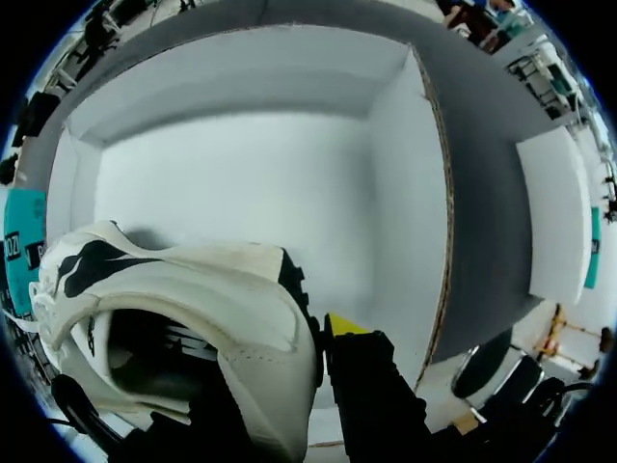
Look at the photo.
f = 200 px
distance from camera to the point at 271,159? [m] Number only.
0.176
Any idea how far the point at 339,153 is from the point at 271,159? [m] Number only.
0.064
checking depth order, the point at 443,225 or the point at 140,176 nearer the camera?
point at 443,225
